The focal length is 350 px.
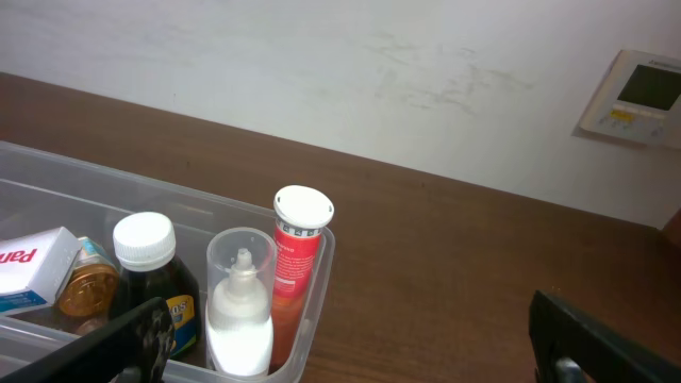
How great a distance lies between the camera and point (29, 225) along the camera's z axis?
0.949ft

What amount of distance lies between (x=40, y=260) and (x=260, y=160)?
0.347 meters

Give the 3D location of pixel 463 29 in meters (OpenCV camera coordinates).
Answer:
(0.190, -0.243, 0.518)

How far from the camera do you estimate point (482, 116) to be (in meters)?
0.576

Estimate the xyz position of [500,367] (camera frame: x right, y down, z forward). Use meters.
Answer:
(0.142, 0.155, 0.298)

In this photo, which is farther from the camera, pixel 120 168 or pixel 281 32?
pixel 281 32

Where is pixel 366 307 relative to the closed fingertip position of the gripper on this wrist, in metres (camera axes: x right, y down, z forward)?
(0.028, 0.077, 0.232)

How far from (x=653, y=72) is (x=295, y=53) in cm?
52.5

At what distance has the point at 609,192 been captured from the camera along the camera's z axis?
60.6 centimetres

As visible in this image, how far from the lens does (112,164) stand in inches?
17.74

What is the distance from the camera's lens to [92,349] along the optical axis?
6.5 centimetres

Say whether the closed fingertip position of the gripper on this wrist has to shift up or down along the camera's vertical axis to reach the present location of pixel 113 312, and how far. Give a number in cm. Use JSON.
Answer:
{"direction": "down", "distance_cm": 4.2}

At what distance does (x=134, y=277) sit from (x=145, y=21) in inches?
21.06

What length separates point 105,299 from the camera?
0.252m

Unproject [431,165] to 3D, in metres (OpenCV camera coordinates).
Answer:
(0.171, -0.045, 0.628)

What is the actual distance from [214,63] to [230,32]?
2.35 inches

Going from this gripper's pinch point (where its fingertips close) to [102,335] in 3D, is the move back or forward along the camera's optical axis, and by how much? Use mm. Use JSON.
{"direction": "back", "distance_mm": 26}

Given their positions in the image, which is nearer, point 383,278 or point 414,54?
point 383,278

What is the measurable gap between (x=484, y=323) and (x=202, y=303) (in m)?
0.267

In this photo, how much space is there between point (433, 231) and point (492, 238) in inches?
3.45

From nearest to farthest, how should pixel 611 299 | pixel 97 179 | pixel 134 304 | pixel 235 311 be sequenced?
pixel 235 311 < pixel 134 304 < pixel 97 179 < pixel 611 299

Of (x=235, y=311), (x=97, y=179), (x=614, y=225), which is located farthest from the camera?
(x=614, y=225)

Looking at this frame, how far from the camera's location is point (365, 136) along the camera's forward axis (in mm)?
618

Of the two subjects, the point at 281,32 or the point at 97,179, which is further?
the point at 281,32

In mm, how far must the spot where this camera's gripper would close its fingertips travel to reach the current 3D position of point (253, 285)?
86

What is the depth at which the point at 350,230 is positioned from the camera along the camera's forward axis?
0.430m

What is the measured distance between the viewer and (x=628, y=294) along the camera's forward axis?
1.406ft
